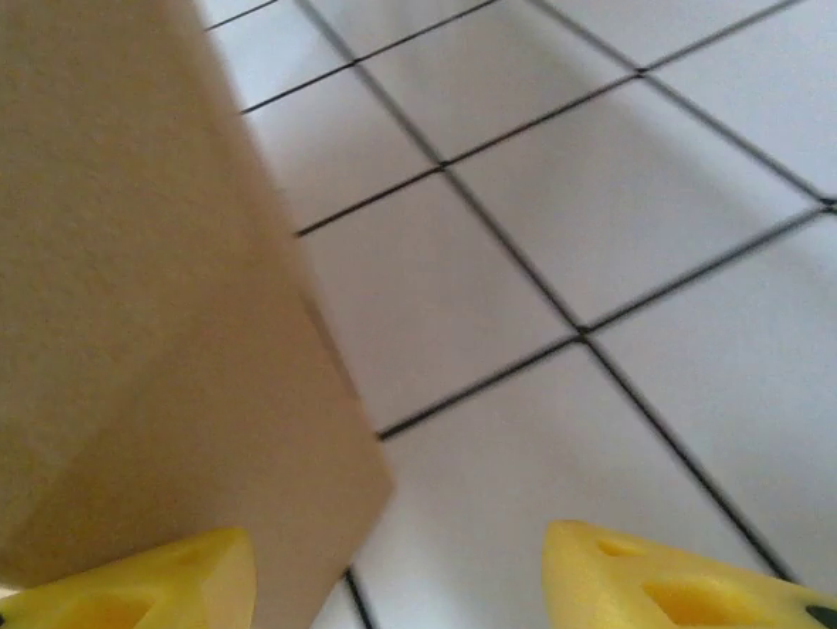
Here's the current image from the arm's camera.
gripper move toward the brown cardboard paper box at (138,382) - Left by 3.4 cm, up by 3.5 cm and back by 0.4 cm
